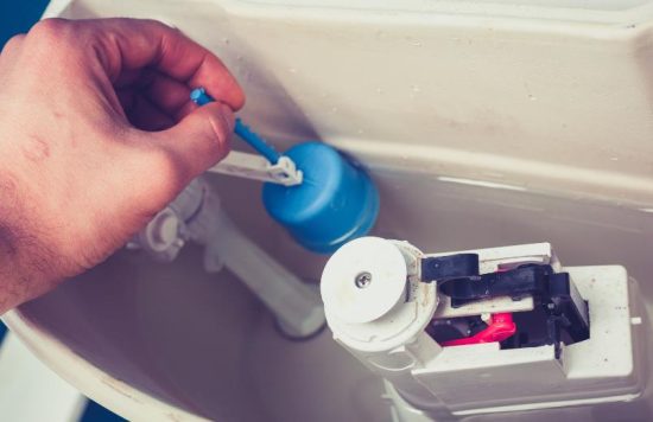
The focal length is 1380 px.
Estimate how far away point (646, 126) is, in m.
0.75
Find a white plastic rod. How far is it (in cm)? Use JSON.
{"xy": [259, 168], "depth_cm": 84.8}
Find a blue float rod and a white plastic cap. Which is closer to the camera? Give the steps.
Blue float rod: pixel (240, 128), depth ≈ 83.0 cm
White plastic cap: pixel (363, 280), depth ≈ 70.3 cm
Compare the depths: 70.3 < 83.0
Closer: white plastic cap
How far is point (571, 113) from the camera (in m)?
0.76
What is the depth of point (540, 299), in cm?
69.4
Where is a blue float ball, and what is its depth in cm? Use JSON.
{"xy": [323, 199], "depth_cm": 85.0}
